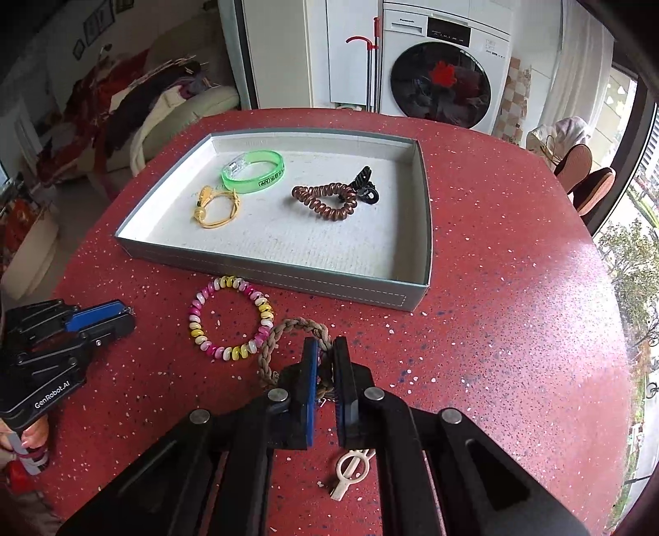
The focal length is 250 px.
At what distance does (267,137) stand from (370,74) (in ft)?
2.789

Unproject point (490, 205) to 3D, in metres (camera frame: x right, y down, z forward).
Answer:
(0.198, -0.090, 0.242)

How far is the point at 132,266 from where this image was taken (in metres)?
0.217

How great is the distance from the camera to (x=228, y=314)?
0.183m

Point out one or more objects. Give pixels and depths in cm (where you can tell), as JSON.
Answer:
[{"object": "braided bracelet", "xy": [297, 330]}, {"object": "grey tray", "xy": [288, 284], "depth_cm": 18.1}, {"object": "worktop", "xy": [494, 330], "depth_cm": 16.3}]

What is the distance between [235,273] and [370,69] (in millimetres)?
1055

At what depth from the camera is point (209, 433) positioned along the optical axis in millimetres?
57

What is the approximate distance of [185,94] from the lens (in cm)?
77.4

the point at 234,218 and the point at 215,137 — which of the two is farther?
the point at 215,137

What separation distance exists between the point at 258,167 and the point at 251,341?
0.722ft

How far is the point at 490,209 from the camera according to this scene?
0.238 meters

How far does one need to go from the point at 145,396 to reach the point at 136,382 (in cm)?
1.5

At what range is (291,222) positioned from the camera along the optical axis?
22.7 centimetres

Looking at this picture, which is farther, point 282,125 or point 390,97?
point 390,97

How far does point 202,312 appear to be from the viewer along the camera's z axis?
0.185 m

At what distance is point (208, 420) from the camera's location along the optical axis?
0.061 metres

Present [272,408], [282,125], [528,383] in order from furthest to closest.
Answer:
1. [282,125]
2. [528,383]
3. [272,408]

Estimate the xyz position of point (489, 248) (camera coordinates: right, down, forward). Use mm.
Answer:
(163, -33, 207)
